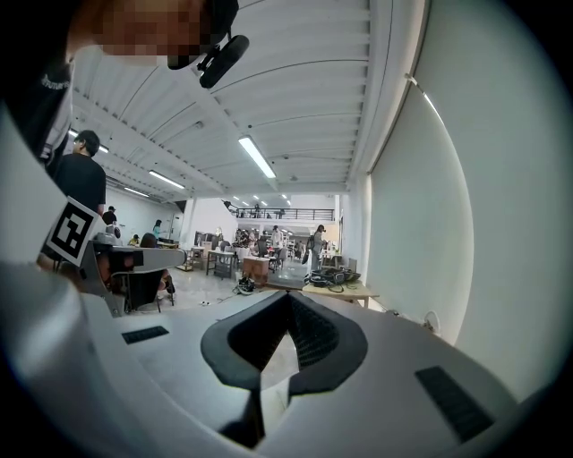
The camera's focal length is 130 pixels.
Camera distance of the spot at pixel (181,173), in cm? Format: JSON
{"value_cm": 307.9}
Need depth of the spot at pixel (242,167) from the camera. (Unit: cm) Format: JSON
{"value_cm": 290.1}
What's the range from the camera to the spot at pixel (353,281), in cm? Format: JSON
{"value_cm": 167.5}
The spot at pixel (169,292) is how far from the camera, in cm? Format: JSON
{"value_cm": 159.8}
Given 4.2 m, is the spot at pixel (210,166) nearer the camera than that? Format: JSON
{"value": true}
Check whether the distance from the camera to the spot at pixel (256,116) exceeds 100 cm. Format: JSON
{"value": true}
